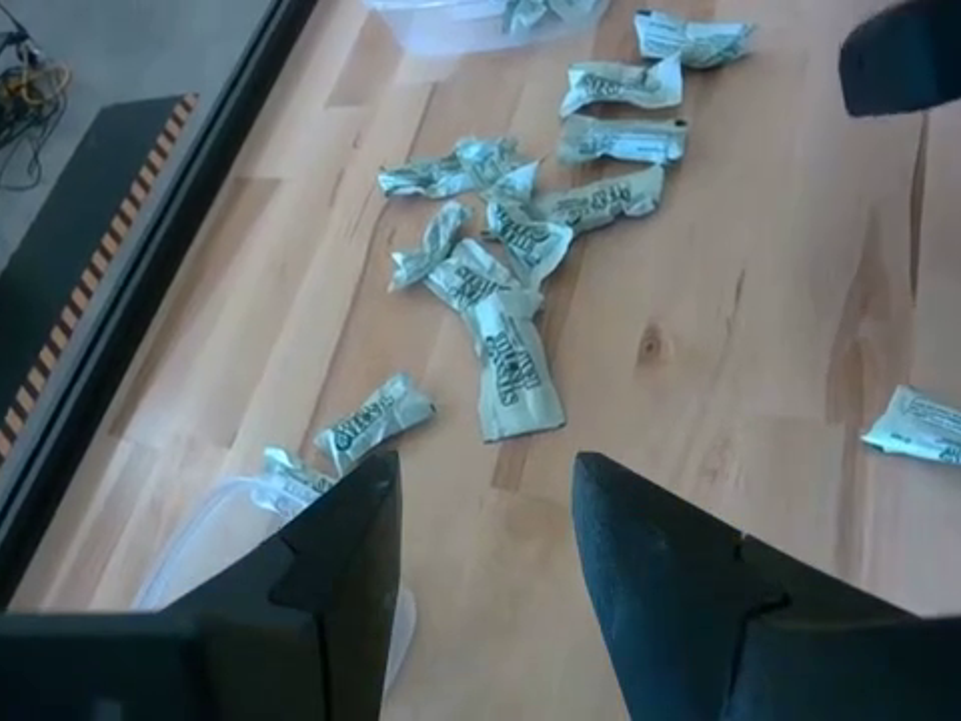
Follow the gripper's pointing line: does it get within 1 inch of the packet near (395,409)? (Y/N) N
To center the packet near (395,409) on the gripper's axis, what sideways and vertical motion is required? left: 0.025 metres, down: 0.053 metres
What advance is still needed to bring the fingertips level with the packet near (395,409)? 0.150 metres
